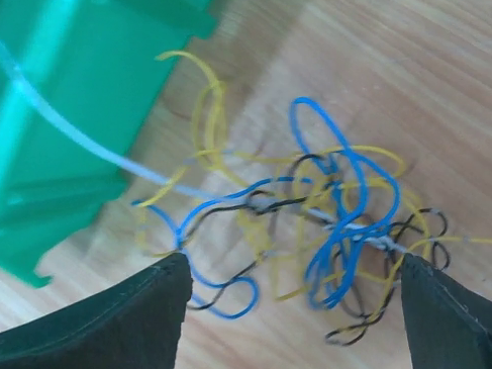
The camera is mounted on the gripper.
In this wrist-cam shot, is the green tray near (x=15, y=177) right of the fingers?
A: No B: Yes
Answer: A: No
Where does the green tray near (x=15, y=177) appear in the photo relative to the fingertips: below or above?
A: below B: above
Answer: B: above
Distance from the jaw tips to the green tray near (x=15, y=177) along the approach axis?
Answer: 0.9 inches
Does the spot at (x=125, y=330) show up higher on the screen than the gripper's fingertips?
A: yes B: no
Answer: B: no
